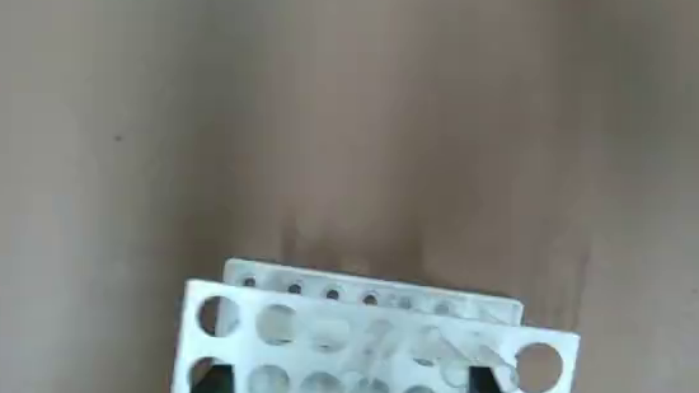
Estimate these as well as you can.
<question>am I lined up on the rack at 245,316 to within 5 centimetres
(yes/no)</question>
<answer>No.</answer>
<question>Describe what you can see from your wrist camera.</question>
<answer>A white rack with rows of round holes sits at the bottom of the view on a plain brownish surface. Some clear tube-like items appear to be in the rack, and the dark tips of the gripper show at the bottom edge. The rest of the surface is mostly empty, and the picture is rather blurry.</answer>
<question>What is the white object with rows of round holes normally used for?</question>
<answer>It is normally used to hold tubes upright.</answer>
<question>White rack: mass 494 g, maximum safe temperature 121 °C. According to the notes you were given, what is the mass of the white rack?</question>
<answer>The white rack has a mass of 494 g.</answer>
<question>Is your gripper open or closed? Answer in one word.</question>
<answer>Open</answer>
